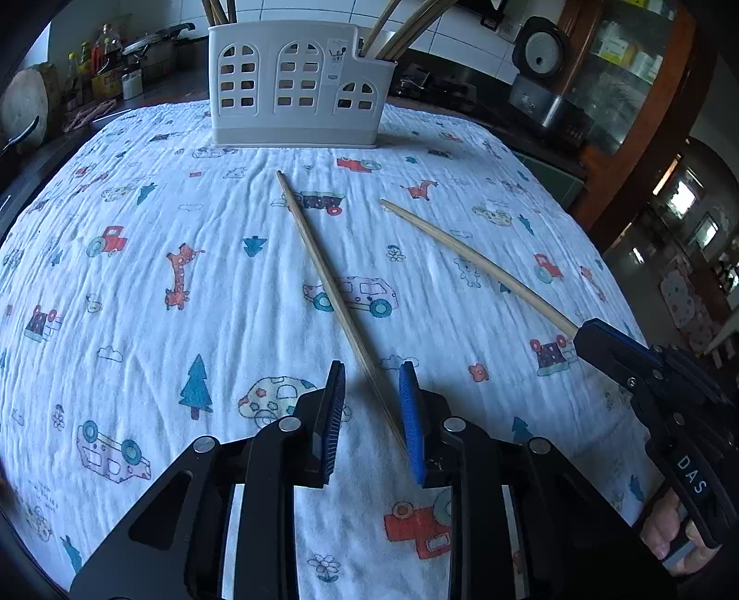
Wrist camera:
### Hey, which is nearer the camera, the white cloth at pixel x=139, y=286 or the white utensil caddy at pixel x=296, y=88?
The white cloth

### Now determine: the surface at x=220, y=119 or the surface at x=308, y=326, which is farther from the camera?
The surface at x=220, y=119

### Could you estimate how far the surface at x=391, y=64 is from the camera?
0.215 m

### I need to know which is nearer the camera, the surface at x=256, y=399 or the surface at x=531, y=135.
The surface at x=256, y=399

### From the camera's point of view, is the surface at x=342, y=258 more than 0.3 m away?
No

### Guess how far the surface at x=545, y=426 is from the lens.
0.139 m

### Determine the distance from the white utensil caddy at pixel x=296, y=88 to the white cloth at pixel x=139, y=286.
0.227 m

